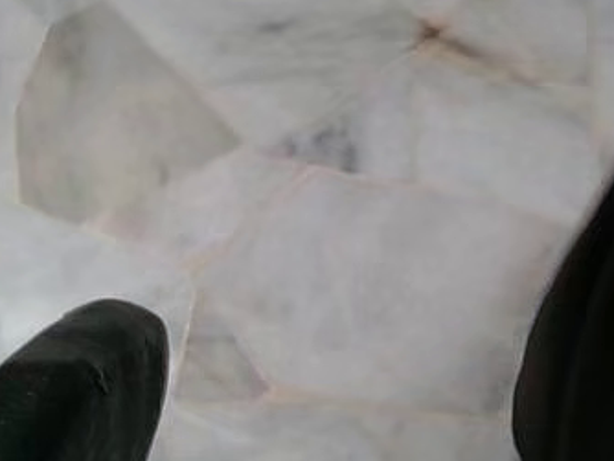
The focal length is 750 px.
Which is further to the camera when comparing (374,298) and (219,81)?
(219,81)

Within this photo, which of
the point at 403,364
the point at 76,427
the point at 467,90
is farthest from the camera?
the point at 467,90

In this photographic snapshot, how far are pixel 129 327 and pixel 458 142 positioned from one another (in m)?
0.854

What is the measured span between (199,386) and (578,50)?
64.0cm

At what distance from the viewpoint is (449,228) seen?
854mm

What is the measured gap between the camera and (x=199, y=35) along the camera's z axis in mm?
1007

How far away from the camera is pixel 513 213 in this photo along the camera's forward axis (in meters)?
0.860

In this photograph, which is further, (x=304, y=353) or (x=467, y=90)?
(x=467, y=90)

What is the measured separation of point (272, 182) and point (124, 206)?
0.173 m

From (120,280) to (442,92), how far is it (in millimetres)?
450

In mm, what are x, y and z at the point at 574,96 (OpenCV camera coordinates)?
(335, -167, 937)

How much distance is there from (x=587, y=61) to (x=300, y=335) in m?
0.521

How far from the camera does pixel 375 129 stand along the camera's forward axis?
3.032ft

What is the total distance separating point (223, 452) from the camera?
0.729m

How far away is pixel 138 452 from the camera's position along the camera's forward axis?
86 mm

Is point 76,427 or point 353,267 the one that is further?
point 353,267

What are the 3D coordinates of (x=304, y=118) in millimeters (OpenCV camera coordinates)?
(-2, -134, 936)

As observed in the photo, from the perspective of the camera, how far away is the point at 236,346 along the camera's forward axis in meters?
0.791

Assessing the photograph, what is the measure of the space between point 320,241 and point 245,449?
0.248 meters

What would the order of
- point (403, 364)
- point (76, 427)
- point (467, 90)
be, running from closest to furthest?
point (76, 427) < point (403, 364) < point (467, 90)

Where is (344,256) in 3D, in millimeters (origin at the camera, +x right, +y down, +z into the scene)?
(43, 31, 841)

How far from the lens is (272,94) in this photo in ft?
3.134

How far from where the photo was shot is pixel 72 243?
86.5cm
